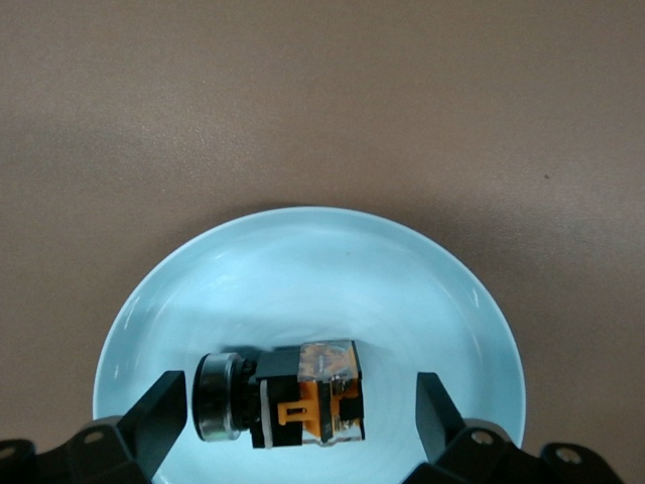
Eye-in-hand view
In the direction the gripper is pointing, how far off is the blue plate at (x=303, y=261)? Tell me briefly.
11 millimetres along the approach axis.
To get the tool pointing straight at the blue plate at (x=303, y=261), which way do I go and by how much? Answer in a sentence.
Shift 1 millimetre right and 55 millimetres up.
Estimate the left/right move needed to align the gripper with the orange switch at (x=292, y=394). Tell me briefly.
For the orange switch at (x=292, y=394): 2 millimetres left.
